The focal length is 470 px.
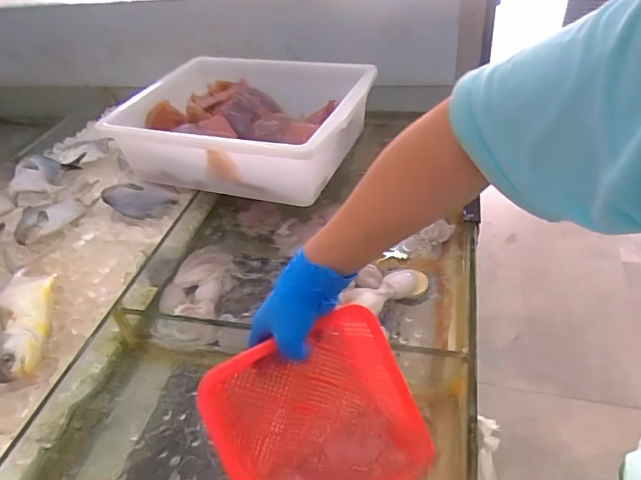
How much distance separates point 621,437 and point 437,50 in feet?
3.53

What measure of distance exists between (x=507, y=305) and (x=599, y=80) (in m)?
1.38

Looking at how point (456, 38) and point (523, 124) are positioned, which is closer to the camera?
point (523, 124)

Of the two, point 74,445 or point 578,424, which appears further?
point 578,424

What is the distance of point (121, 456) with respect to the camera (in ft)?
1.90

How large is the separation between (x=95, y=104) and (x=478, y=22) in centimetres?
92.3

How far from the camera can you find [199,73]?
93.6 cm

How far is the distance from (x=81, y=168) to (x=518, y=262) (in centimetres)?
131.9

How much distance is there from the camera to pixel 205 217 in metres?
0.85

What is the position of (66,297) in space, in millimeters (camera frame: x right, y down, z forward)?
(-389, 89, 714)

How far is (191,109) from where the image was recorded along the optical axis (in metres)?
0.89

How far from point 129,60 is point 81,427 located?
87.7 centimetres

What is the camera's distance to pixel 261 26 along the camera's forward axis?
0.99m

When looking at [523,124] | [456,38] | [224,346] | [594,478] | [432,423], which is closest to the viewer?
[523,124]

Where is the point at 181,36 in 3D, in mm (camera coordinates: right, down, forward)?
(-310, -455, 1040)

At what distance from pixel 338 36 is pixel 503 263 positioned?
3.136 ft

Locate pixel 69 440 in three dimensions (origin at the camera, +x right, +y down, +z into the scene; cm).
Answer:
(-30.4, 24.3, 56.5)

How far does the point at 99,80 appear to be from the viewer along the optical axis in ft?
3.84

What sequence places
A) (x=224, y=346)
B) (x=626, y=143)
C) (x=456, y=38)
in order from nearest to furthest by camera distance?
(x=626, y=143) < (x=224, y=346) < (x=456, y=38)

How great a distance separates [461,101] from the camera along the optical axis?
1.107 ft

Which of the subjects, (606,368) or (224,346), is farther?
(606,368)

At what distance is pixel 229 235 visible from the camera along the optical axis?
0.83 metres

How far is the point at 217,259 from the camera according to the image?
0.79 m
